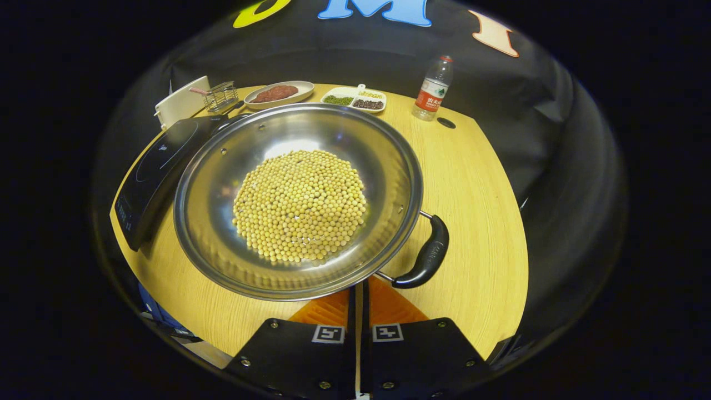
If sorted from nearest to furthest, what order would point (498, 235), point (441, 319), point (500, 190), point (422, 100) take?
point (441, 319) < point (498, 235) < point (500, 190) < point (422, 100)

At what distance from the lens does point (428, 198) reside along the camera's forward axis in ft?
0.852

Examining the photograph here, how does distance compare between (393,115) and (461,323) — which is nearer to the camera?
(461,323)

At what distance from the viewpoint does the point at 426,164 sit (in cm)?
30.5

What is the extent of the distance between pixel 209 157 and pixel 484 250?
420 millimetres

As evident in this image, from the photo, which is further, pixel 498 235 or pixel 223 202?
pixel 498 235

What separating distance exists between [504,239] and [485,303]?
0.133 metres

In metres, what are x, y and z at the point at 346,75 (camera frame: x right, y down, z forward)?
(-0.038, -0.503, 0.460)

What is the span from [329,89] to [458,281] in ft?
2.130

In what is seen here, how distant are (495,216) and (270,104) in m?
0.555

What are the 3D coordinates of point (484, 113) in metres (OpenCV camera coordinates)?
(0.457, -0.371, 0.439)

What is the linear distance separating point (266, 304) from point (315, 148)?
9.14 inches

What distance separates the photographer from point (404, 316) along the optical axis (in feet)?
0.262

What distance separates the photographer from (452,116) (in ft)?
1.487

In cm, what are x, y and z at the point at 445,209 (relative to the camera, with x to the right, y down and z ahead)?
(13.6, 0.9, 25.1)

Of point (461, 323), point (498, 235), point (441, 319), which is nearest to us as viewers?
point (441, 319)

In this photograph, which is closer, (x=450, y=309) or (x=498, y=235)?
(x=450, y=309)

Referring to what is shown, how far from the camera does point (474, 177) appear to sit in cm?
30.2

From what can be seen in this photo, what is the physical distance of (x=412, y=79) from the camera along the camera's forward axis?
42.9 centimetres

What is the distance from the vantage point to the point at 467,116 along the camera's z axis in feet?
1.585

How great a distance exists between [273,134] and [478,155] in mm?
438

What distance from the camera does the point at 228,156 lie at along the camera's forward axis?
0.610 ft

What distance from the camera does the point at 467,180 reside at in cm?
29.4
